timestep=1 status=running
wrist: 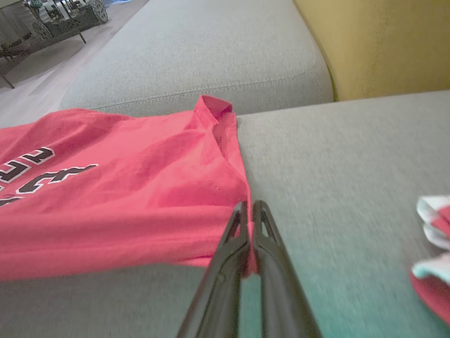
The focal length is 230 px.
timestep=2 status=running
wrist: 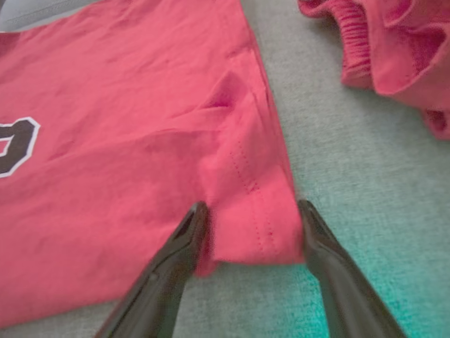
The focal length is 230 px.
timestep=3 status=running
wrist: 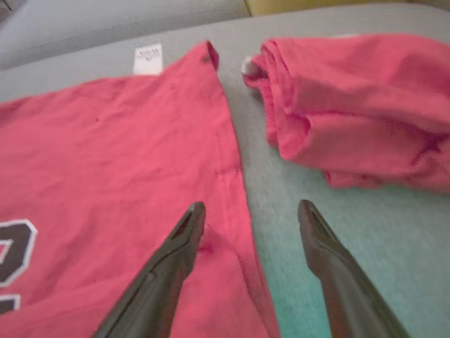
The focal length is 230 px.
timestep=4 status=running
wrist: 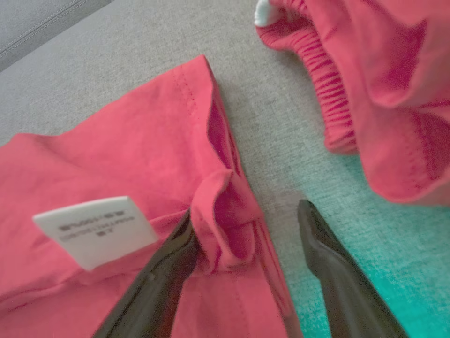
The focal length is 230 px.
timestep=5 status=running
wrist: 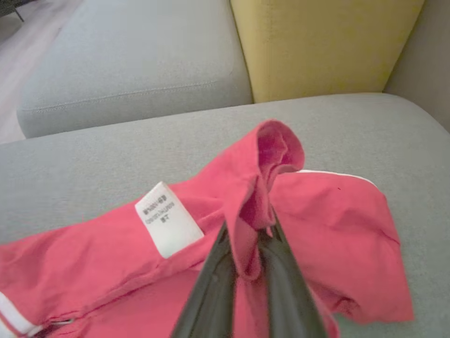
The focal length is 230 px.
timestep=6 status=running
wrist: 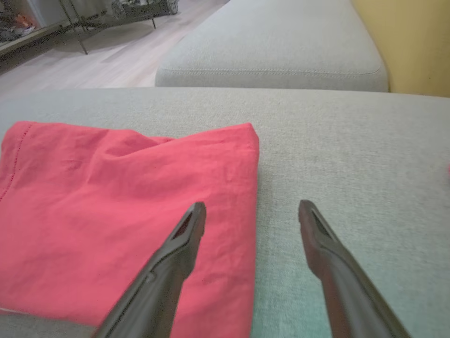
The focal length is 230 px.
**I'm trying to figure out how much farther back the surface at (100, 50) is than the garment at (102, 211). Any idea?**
Depth difference is 180.7 cm.

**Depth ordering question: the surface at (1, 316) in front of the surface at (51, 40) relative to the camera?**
Yes.

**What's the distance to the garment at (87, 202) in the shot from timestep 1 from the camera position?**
Somewhere near 17.8 cm.

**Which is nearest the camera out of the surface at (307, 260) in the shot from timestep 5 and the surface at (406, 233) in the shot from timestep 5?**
That's the surface at (307, 260) in the shot from timestep 5.

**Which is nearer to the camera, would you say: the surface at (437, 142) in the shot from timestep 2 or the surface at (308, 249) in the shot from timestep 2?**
Looks like the surface at (308, 249) in the shot from timestep 2.

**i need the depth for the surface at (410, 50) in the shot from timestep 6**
About 45.0 cm.

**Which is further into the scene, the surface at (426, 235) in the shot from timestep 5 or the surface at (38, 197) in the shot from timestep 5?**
It would be the surface at (38, 197) in the shot from timestep 5.

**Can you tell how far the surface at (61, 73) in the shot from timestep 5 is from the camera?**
Roughly 61.6 cm.

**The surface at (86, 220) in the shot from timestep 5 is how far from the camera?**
Estimated at 28.9 cm.

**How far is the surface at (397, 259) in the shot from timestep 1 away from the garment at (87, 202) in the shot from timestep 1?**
Just about 20.8 cm.

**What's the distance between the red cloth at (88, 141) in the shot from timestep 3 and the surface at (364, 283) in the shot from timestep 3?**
They're about 20.4 cm apart.

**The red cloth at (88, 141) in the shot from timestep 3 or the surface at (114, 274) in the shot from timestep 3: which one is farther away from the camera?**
Probably the red cloth at (88, 141) in the shot from timestep 3.

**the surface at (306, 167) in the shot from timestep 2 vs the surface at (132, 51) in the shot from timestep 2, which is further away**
That's the surface at (132, 51) in the shot from timestep 2.

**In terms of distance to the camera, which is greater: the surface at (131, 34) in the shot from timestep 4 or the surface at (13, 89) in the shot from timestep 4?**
I'd go with the surface at (13, 89) in the shot from timestep 4.

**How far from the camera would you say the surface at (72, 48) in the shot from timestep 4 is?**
Roughly 17.7 cm.

